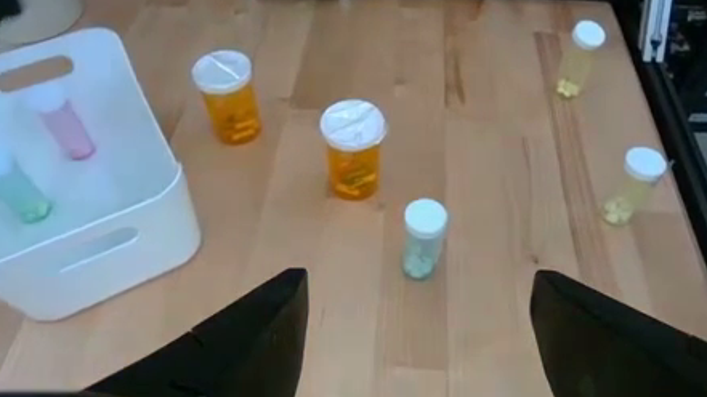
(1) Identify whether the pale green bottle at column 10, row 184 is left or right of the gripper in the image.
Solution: left
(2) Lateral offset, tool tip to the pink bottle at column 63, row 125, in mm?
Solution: 249 millimeters to the left
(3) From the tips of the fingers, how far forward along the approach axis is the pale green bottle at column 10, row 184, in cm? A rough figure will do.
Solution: approx. 24 centimeters
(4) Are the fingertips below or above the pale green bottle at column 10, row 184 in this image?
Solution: below
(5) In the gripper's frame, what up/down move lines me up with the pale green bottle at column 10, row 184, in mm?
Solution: 48 millimeters down
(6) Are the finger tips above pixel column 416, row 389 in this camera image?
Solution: yep
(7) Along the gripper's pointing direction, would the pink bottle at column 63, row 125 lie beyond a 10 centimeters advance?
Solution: yep
